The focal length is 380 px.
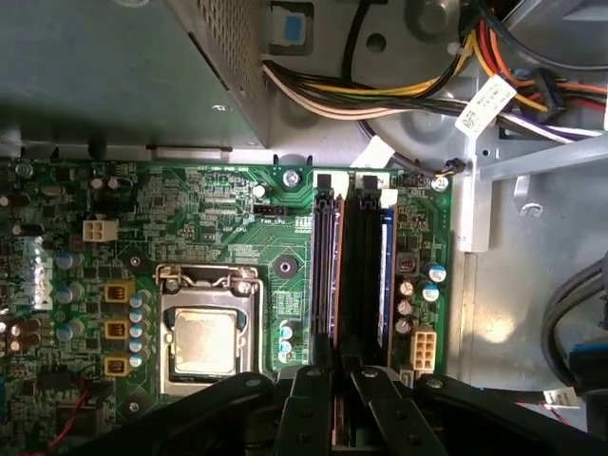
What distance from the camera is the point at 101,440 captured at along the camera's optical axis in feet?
0.25

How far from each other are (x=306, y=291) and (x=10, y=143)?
16.9 centimetres

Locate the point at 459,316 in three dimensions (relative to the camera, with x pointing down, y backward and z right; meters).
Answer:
(0.045, -0.199, 0.082)

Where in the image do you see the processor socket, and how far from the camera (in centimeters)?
(205, 343), 18.4 centimeters

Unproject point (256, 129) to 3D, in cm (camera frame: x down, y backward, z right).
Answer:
(-4.2, -15.4, -2.0)

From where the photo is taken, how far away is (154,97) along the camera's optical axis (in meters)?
0.11

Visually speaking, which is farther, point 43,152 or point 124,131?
point 43,152

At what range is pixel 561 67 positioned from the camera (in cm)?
10.4

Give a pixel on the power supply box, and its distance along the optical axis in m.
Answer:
(115, 67), 0.084 m

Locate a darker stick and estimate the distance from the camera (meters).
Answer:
(335,275), 0.158 meters

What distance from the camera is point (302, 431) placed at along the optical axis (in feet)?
0.26

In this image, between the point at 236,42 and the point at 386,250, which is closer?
the point at 236,42

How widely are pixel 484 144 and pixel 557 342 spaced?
11.5cm

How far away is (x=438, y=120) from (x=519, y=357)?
13.6 cm

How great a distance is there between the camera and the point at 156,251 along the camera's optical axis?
0.19 m

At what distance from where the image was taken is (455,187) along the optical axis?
0.19 meters

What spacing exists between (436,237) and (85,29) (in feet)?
0.53

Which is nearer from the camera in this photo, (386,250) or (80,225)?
(386,250)

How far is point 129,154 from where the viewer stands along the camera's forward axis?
19.0cm

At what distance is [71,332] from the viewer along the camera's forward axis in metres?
0.18
